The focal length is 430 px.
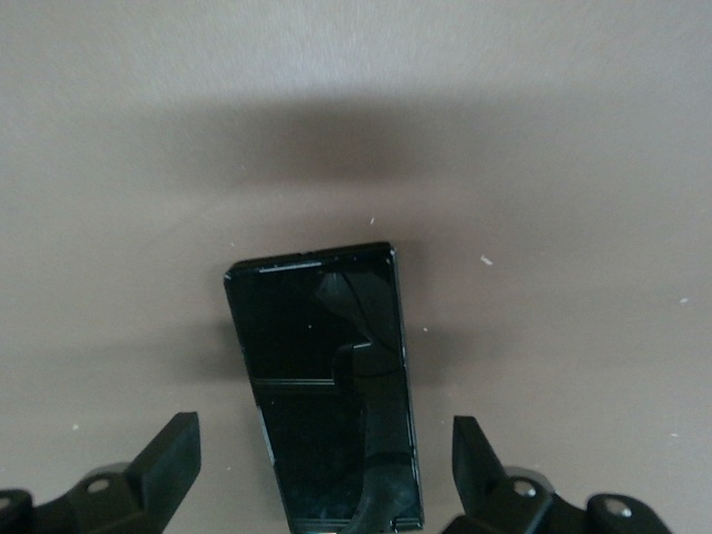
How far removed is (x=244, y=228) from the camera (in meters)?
0.18

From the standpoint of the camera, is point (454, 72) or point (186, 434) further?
point (454, 72)

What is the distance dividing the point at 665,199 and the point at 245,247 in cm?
17.8

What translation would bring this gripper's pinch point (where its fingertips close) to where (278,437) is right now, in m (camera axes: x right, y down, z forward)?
(-0.028, 0.021, 0.042)

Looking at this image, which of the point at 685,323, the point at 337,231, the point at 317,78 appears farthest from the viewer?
the point at 685,323

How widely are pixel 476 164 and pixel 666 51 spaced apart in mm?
79

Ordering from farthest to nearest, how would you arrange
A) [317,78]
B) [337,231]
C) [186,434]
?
[337,231] > [317,78] > [186,434]

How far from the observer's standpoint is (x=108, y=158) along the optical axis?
167 millimetres

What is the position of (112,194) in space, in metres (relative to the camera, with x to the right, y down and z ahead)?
(-0.099, -0.030, 0.173)

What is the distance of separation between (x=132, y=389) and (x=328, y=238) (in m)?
0.12

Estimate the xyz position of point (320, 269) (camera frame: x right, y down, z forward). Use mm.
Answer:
(-15, 0, 174)

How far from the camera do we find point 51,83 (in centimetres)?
15.7

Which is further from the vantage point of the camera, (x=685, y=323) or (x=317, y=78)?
(x=685, y=323)

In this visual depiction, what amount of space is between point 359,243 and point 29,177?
0.441 feet

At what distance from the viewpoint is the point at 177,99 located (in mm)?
160

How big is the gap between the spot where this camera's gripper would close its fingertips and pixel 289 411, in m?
0.04

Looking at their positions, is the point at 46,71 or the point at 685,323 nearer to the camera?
the point at 46,71

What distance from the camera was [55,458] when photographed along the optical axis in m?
0.22

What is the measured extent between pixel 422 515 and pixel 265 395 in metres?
0.11

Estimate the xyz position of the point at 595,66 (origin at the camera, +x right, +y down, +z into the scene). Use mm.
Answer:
(89, -76, 160)

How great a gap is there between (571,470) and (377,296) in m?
0.16

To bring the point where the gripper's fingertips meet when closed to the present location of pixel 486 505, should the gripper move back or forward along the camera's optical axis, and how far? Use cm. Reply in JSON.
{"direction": "back", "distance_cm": 6.4}

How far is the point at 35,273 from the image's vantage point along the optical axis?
0.18 meters

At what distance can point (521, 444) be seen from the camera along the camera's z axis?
22.5cm

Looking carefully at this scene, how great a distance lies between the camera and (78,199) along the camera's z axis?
173 millimetres

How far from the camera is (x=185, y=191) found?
0.568ft

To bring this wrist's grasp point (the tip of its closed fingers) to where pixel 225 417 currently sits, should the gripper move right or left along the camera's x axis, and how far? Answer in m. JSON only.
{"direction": "left", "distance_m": 0.056}
